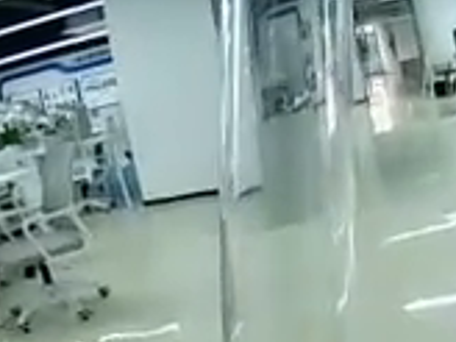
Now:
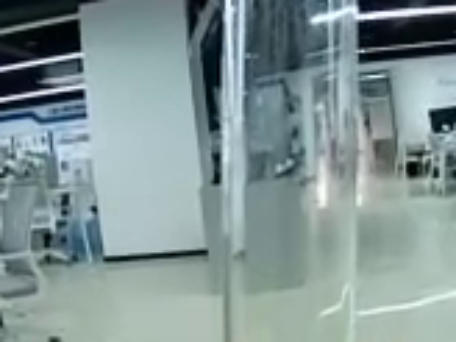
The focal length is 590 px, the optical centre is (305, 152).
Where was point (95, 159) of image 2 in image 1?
[125, 105]
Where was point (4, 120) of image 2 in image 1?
[30, 74]
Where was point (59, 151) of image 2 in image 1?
[88, 99]
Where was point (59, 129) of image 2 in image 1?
[86, 76]
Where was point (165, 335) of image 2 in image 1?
[210, 273]
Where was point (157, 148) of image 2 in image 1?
[185, 88]
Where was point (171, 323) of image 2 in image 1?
[214, 261]
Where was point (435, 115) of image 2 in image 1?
out of view
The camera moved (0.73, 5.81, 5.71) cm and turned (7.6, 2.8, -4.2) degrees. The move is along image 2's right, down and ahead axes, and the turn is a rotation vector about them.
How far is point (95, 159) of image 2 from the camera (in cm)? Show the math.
Match in image 1: (125, 105)
Lens distortion: too large to triangulate
Depth ~ 486.1 cm
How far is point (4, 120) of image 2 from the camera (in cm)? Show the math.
Match in image 1: (30, 74)
Lens distortion: too large to triangulate
Depth ~ 539.6 cm
